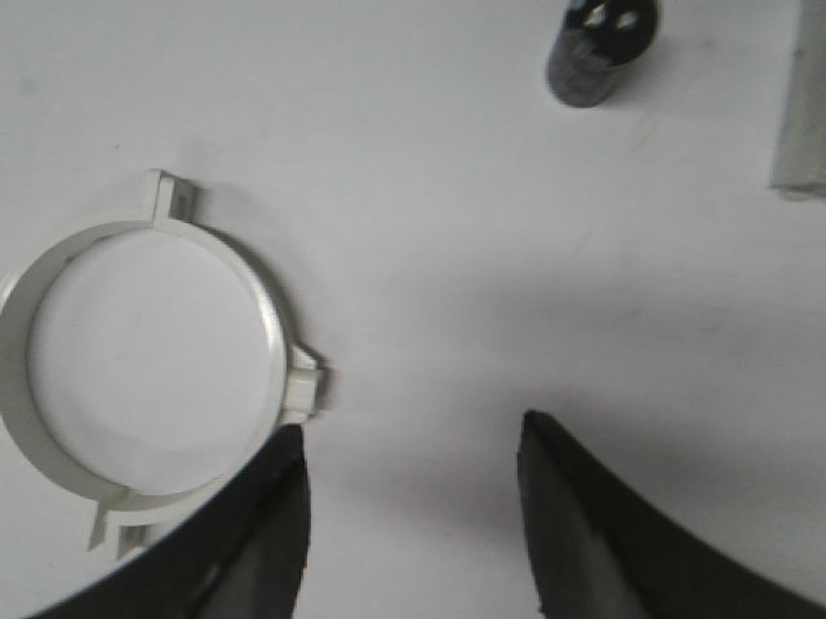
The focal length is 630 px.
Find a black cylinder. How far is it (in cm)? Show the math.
Position in the image: (603, 32)
Opposite edges: (559, 33), (633, 60)
Span in pixels = √((633 - 559)² + (60 - 33)²) = 79 px
Actual span ≈ 2.6 cm
Distance = focal length × actual span / span in pixels = 630 × 2.6 / 79 = 20.7 cm
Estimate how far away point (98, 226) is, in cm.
26.2
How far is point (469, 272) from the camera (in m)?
0.259
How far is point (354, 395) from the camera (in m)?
0.261
